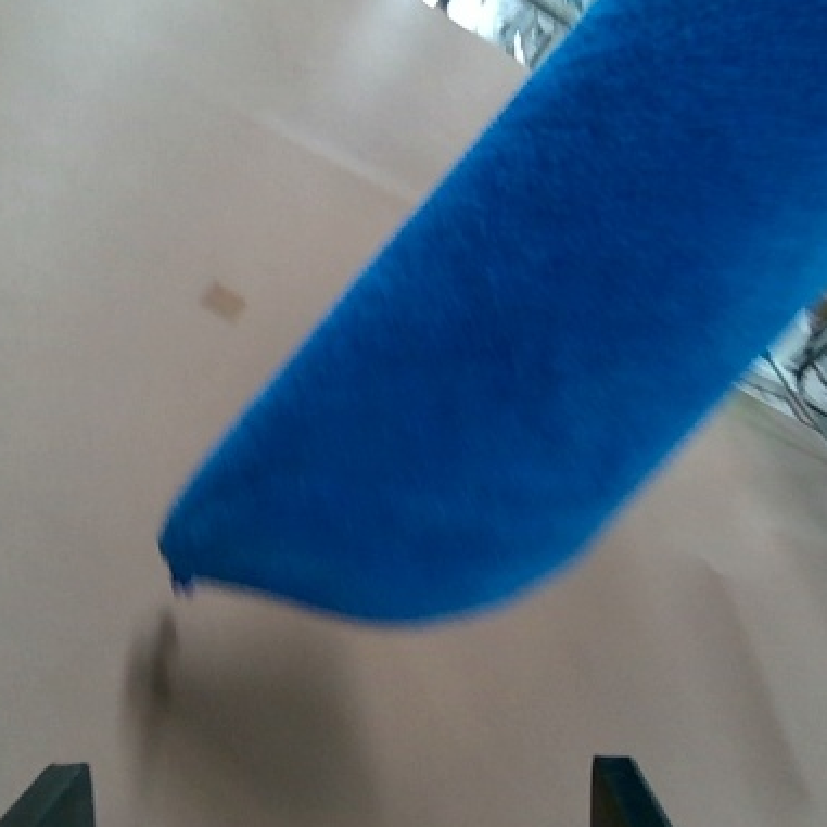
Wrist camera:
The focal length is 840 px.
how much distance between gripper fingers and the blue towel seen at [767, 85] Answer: Around 17.1 centimeters to the blue towel seen at [767, 85].
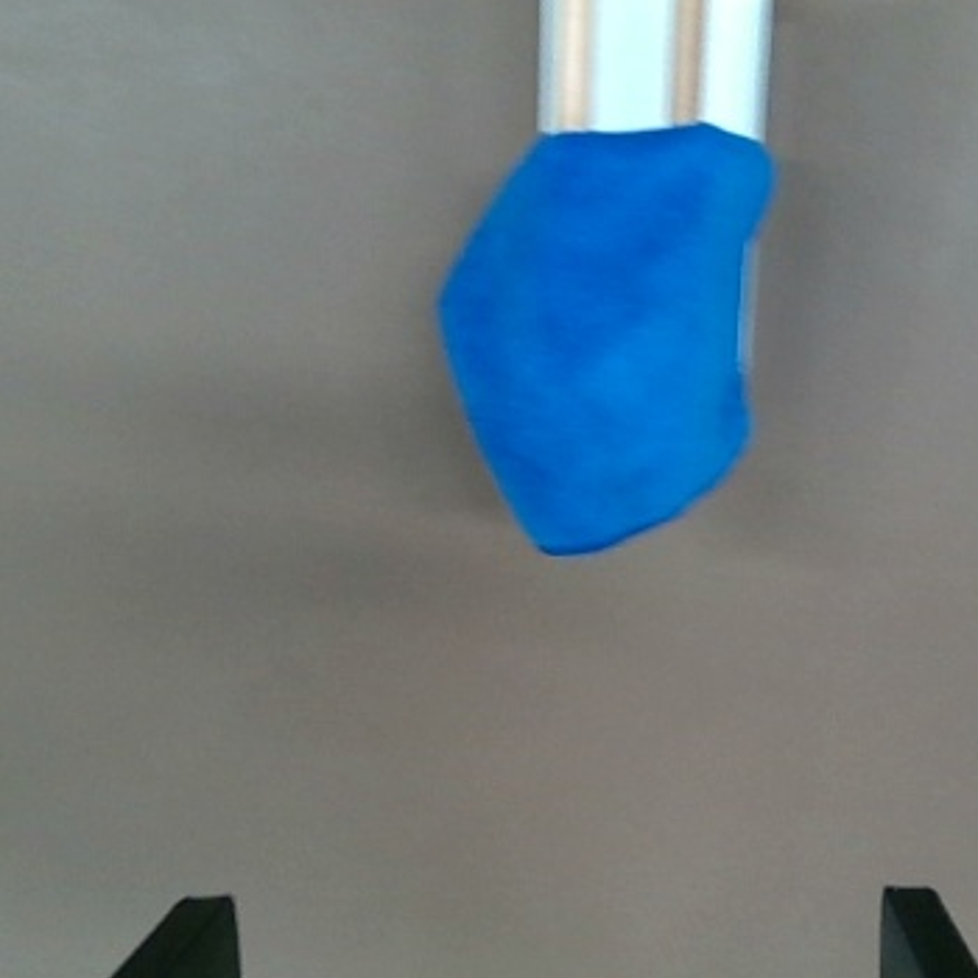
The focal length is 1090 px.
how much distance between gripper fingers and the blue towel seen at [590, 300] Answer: Around 29.0 centimeters to the blue towel seen at [590, 300].
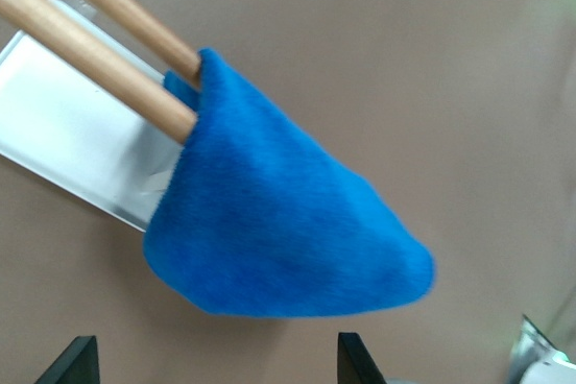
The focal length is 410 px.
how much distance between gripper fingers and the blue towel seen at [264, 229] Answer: Around 5.4 centimeters to the blue towel seen at [264, 229].
